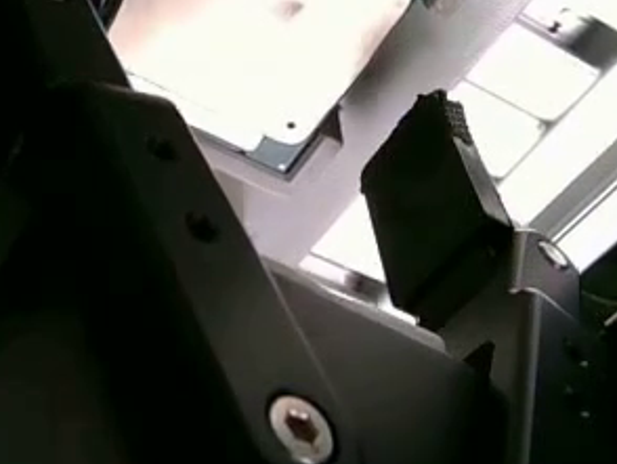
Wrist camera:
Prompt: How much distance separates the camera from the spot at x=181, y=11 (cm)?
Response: 13.5 cm

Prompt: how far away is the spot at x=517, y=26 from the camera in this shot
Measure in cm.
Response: 16.6 cm

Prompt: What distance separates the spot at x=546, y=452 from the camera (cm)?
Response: 8.7 cm

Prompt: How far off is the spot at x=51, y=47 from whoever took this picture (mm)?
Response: 98 mm

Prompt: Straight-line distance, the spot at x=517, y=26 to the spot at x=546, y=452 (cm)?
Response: 10.2 cm

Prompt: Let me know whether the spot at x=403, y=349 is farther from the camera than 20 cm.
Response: no

